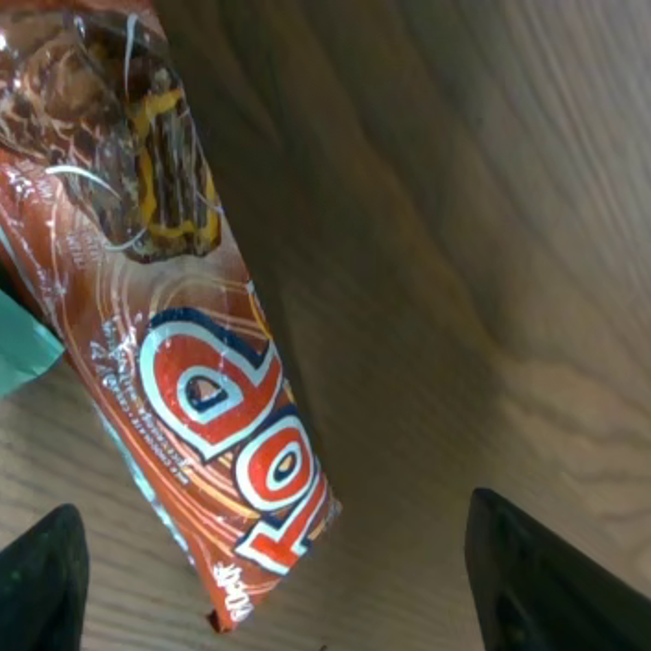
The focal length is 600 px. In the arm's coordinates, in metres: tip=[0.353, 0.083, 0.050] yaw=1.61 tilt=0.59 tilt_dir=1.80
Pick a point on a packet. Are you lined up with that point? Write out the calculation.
Packet: pixel (37, 80)
Going straight down, the gripper lands at: (159, 444)
Offset right in the picture ≈ -0.018 m
Offset up in the picture ≈ 0.071 m
Picture right, in the arm's axes = (cos(yaw), sin(yaw)) = (cos(1.61), sin(1.61)) = (-0.039, 0.999)
Picture up, in the arm's axes = (-sin(yaw), cos(yaw)) = (-0.999, -0.039)
Move = offset right × picture right + offset up × picture up = -0.018 × (-0.039, 0.999) + 0.071 × (-0.999, -0.039) = (-0.070, -0.021) m
New position = tip + move = (0.353, 0.083) + (-0.070, -0.021) = (0.283, 0.062) m
Length of the move = √((-0.070)² + (-0.021)²) = 0.073 m
Lined up (within 0.02 m)? 0.073 ≥ 0.02, so no
